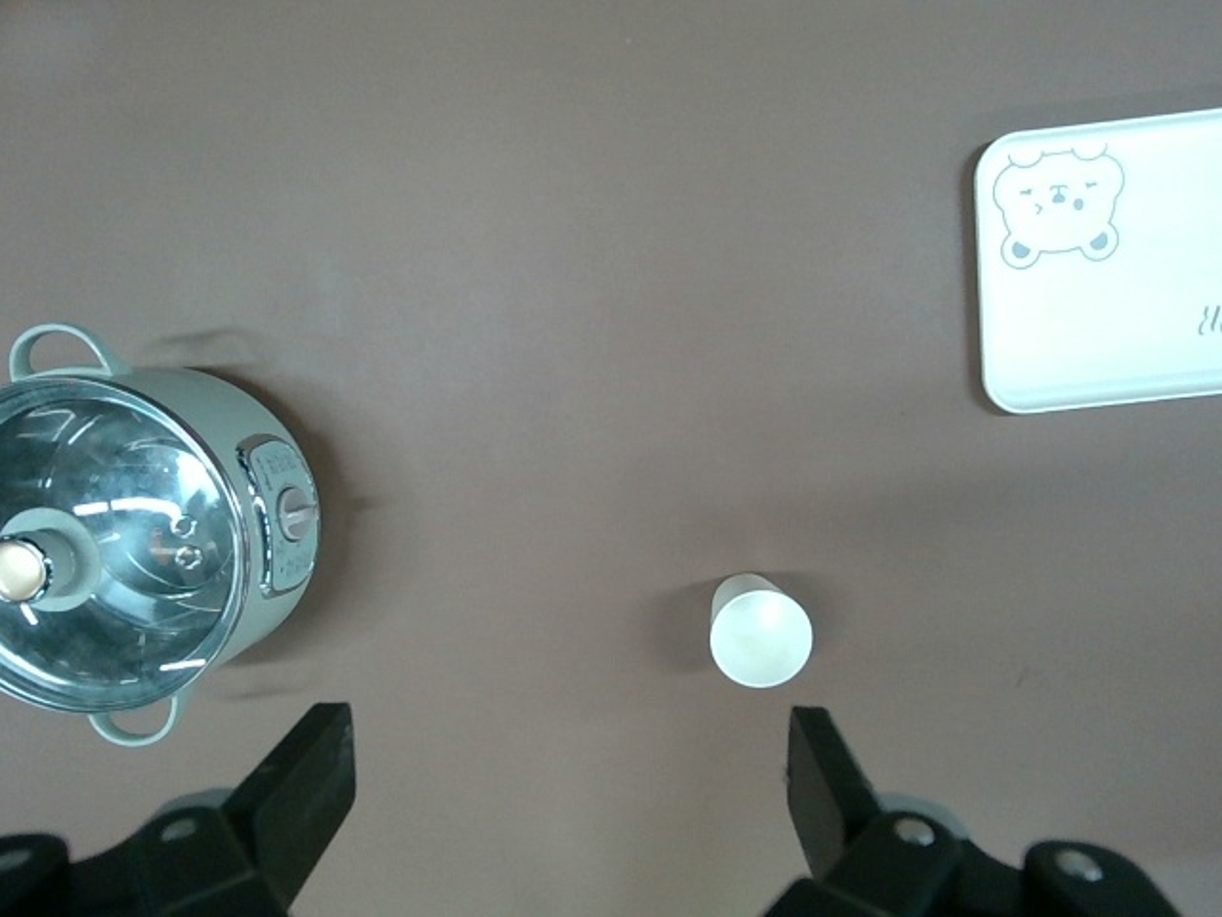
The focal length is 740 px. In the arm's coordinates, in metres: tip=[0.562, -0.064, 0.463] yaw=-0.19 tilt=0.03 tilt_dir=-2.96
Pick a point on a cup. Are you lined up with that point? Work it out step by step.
Cup: at (760, 635)
Where the gripper would land: (622, 484)
Offset right in the picture ≈ 0.104 m
Offset up in the picture ≈ -0.105 m
Picture right, in the arm's axes = (cos(yaw), sin(yaw)) = (cos(-0.19), sin(-0.19)) = (0.982, -0.189)
Picture up, in the arm's axes = (-sin(yaw), cos(yaw)) = (0.189, 0.982)
Move = offset right × picture right + offset up × picture up = 0.104 × (0.982, -0.189) + (-0.105) × (0.189, 0.982) = (0.082, -0.123) m
New position = tip + move = (0.562, -0.064) + (0.082, -0.123) = (0.644, -0.187) m
Distance to move = √(0.082² + (-0.123)²) = 0.148 m
Lined up (within 0.02 m)? 0.148 ≥ 0.02, so no
